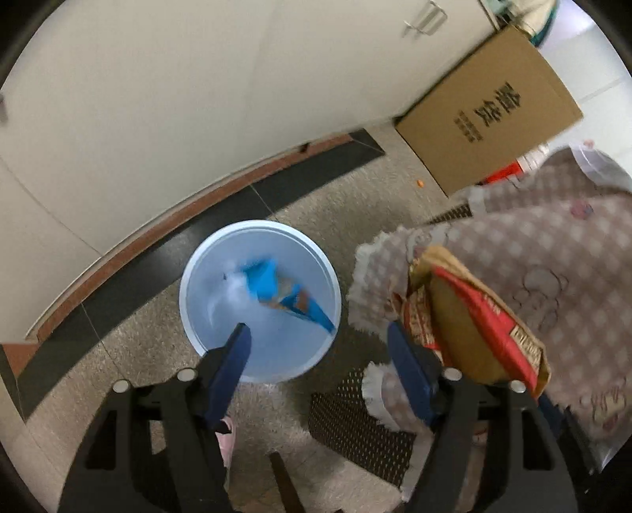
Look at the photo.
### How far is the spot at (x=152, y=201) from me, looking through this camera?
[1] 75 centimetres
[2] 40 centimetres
2

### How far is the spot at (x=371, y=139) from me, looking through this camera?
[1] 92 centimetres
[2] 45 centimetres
1

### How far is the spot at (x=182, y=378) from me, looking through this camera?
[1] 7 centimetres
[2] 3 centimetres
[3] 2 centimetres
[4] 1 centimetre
1

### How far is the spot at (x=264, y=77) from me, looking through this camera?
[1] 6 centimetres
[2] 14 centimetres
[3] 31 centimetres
3

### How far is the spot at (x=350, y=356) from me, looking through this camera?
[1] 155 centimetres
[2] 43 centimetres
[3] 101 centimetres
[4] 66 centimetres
4

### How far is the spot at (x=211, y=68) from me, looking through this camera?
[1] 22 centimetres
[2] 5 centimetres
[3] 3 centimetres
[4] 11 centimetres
1

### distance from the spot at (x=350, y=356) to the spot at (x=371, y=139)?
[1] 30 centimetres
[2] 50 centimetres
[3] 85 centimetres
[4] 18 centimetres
3

